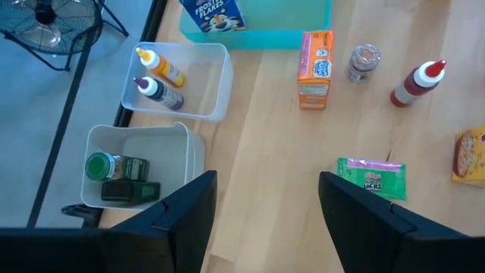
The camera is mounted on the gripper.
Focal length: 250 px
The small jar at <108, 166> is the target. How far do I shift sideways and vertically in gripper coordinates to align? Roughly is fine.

Left by 9 in, then down by 4 in.

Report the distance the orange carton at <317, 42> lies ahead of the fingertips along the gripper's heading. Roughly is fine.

9 in.

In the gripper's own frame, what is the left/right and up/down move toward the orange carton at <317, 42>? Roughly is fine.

Right by 3 in, then up by 3 in.

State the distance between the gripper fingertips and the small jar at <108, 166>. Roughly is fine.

13 in.

